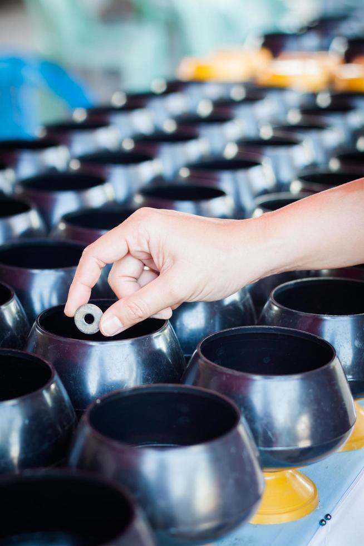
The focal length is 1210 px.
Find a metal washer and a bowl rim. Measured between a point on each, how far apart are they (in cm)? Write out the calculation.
Metal washer: pixel (83, 322), depth ≈ 94.0 cm
Bowl rim: pixel (162, 388), depth ≈ 83.1 cm
Gap across the image ≈ 7.5 cm
Depth gap = 94.0 - 83.1 = 10.9 cm
Total distance = sqrt(gap across the image^2 + depth gap^2) = sqrt(7.5^2 + 10.9^2) = 13.2 cm
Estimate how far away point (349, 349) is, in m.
0.98
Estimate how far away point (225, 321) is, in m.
1.06
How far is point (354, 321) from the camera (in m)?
0.97
